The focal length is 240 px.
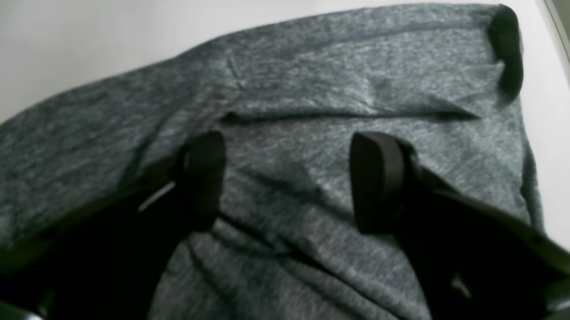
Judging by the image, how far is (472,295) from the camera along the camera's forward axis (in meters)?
0.059

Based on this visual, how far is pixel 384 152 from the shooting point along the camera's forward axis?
79 millimetres

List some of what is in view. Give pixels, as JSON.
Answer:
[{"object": "cloth", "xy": [311, 89]}]

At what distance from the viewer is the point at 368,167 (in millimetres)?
87

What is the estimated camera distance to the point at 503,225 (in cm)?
5.4

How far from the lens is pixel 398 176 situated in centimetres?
7.7

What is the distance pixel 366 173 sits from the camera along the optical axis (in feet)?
0.288

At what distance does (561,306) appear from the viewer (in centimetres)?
4.2
